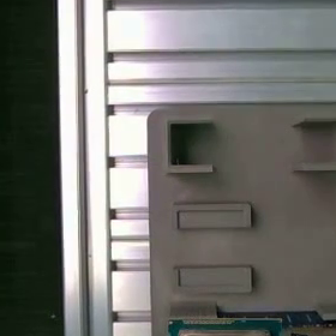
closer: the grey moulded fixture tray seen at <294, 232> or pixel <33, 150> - the grey moulded fixture tray seen at <294, 232>
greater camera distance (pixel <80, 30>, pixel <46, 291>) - pixel <46, 291>
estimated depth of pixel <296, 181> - 13.9 inches
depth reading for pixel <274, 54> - 14.2 inches
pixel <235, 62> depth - 14.3 inches
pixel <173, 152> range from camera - 13.1 inches
